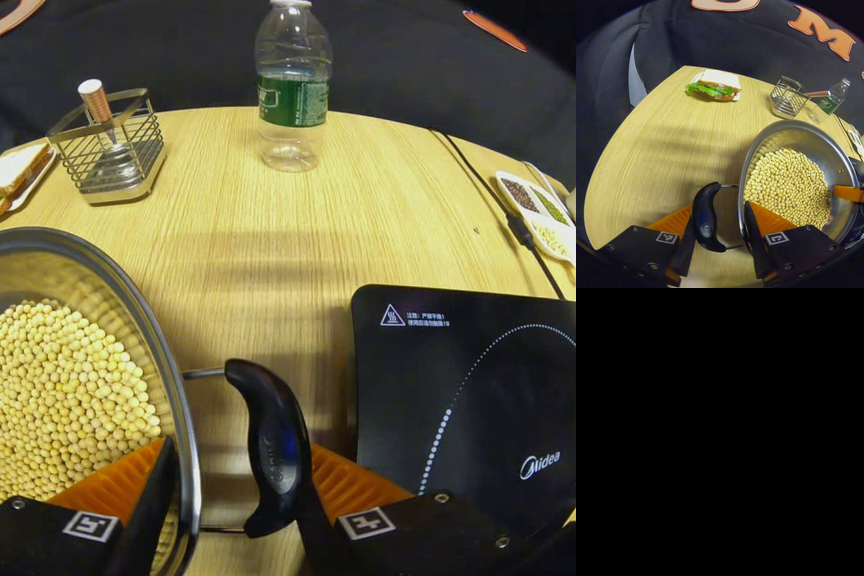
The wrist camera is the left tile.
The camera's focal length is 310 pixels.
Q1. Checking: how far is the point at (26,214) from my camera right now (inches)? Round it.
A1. 9 inches.

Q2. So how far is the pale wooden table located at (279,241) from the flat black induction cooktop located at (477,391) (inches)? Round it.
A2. 7 inches.

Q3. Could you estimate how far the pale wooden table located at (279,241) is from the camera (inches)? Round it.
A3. 10 inches.

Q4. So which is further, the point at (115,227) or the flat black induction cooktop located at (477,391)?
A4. The point at (115,227).

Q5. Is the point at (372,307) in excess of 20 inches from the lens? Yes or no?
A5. No.

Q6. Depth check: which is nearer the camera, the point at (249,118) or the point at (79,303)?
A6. The point at (79,303).

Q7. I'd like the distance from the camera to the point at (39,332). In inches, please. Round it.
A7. 6 inches.

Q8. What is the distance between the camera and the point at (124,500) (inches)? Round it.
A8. 3 inches.

